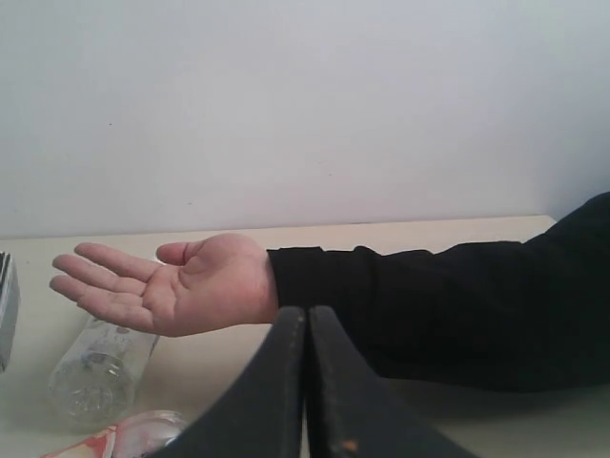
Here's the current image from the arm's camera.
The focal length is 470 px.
**Question:** Quick check: how far is the surface at (459,118) from the surface at (93,17)? Say it as you would aloud.
**Answer:** forty-six centimetres

**Question:** If you measured straight from the surface at (494,152) to the surface at (142,133) with a ruler, what would you get? Say it as you would aloud.
**Answer:** forty-seven centimetres

**Question:** So how far is the surface at (15,391) from the surface at (28,291)? Say it as you would aloud.
**Answer:** seventeen centimetres

